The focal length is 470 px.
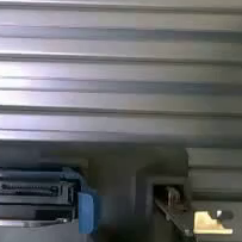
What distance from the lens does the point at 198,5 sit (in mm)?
373

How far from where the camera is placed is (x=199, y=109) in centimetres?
37.3

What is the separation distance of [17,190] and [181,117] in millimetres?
198

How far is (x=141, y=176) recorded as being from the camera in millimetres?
353

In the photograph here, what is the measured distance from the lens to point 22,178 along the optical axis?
20.5 centimetres

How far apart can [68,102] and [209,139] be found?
0.362 feet

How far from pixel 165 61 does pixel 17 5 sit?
0.121 meters

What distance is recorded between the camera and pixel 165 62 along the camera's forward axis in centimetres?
36.9

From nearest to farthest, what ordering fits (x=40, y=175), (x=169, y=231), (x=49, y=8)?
(x=40, y=175)
(x=169, y=231)
(x=49, y=8)

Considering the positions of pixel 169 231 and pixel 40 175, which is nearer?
pixel 40 175

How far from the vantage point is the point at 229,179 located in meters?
0.375

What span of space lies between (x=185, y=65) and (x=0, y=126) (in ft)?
0.488

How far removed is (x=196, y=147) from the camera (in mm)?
372

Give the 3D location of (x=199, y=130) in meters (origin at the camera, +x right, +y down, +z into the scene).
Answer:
(0.058, 0.007, 0.372)

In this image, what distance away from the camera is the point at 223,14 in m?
0.376

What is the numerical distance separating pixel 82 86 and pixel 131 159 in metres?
0.066

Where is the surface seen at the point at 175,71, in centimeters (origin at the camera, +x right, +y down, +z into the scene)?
(4.1, -3.8, 37.0)

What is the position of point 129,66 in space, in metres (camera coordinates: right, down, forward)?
(0.006, -0.042, 0.364)

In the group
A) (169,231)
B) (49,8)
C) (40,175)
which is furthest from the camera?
(49,8)

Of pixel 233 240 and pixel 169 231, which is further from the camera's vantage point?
pixel 233 240

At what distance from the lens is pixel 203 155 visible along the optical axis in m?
0.373

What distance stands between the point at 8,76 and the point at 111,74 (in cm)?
7.8
